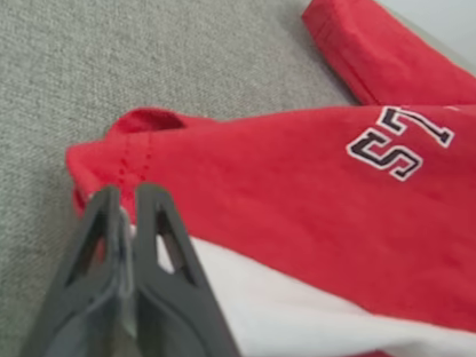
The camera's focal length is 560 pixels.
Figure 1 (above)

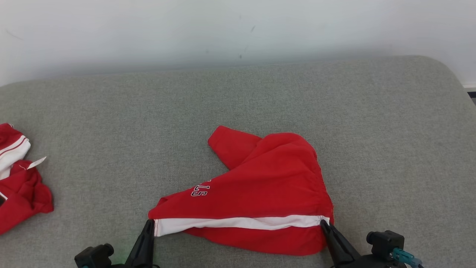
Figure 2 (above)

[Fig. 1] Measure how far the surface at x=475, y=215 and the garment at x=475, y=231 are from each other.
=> 0.5 cm
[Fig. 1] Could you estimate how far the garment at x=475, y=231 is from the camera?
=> 18.8 cm
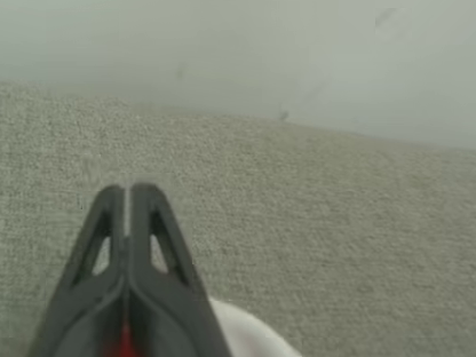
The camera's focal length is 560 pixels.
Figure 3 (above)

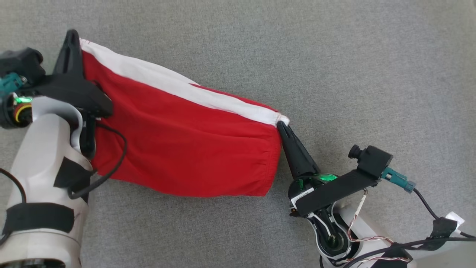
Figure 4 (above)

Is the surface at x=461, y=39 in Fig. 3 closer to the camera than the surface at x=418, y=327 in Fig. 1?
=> no
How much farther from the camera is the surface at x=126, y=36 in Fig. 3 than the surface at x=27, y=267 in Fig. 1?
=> 21.8 cm
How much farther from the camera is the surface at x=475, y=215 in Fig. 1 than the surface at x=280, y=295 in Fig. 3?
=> 4.1 cm
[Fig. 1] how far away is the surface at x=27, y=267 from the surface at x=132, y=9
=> 10.5 cm
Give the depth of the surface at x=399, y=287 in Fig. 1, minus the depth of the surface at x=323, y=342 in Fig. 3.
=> 2.7 cm
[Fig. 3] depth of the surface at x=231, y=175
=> 18.6 cm
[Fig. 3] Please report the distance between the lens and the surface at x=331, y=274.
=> 16.5 cm
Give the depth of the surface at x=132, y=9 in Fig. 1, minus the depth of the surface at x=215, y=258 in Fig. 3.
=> 3.3 cm
